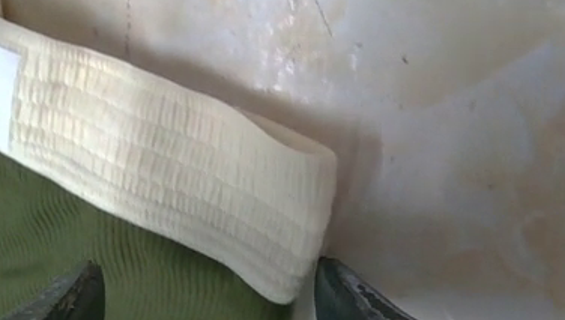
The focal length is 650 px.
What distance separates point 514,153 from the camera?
124mm

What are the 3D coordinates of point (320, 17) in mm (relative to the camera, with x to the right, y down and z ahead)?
(8, -29, 136)

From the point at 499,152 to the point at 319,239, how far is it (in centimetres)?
4.2

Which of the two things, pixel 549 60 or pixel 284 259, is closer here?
pixel 549 60

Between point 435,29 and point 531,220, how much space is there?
4.0 cm

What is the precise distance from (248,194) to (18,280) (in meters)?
0.108

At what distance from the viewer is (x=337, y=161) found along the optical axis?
14.0cm

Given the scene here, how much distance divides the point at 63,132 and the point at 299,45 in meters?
0.063

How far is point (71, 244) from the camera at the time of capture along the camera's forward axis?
189 millimetres

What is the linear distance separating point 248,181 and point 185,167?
1.6cm

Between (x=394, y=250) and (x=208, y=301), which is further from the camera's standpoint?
(x=208, y=301)

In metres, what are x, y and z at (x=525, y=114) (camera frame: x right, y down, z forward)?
(0.043, -0.008, 0.121)

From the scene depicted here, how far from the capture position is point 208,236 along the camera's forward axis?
15.2 centimetres

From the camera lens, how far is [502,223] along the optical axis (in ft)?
0.420

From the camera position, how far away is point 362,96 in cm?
13.6

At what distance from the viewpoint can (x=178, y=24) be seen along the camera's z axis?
6.12 inches

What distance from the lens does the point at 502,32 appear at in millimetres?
120

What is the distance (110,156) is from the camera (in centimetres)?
15.5

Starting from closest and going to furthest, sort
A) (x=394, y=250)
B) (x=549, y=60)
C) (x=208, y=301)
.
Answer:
(x=549, y=60) < (x=394, y=250) < (x=208, y=301)

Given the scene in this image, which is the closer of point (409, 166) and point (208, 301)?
point (409, 166)

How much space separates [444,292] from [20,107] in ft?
0.361

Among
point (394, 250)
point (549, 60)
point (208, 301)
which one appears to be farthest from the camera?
point (208, 301)

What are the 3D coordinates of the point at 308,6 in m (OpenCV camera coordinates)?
(0.005, -0.032, 0.137)
